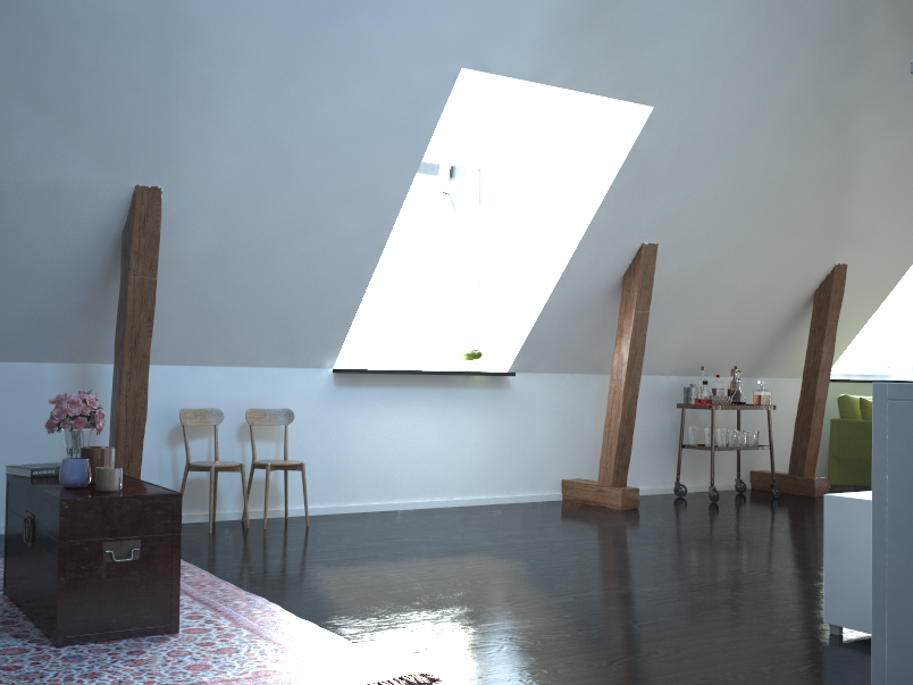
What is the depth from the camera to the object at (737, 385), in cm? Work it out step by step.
Edge pixels: (735, 366), (741, 404)
Real size across the view: about 29.6 cm
Apparent size = sqrt((741 - 735)^2 + (404 - 366)^2) = 38 px
Focal length: about 1010 px
Depth = focal length * real size / apparent size = 1010 * 29.6 / 38 = 786.7 cm
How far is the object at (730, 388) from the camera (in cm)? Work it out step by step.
Edge pixels: (732, 368), (729, 403)
Real size across the view: about 28.7 cm
Apparent size = sqrt((732 - 729)^2 + (403 - 368)^2) = 35 px
Depth = focal length * real size / apparent size = 1010 * 28.7 / 35 = 828.2 cm
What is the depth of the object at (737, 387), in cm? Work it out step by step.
Edge pixels: (735, 366), (740, 404)
Real size across the view: about 30.3 cm
Apparent size = sqrt((740 - 735)^2 + (404 - 366)^2) = 38 px
Depth = focal length * real size / apparent size = 1010 * 30.3 / 38 = 805.3 cm
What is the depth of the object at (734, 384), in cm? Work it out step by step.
Edge pixels: (734, 367), (735, 404)
Real size across the view: about 29.8 cm
Apparent size = sqrt((735 - 734)^2 + (404 - 367)^2) = 37 px
Depth = focal length * real size / apparent size = 1010 * 29.8 / 37 = 813.5 cm
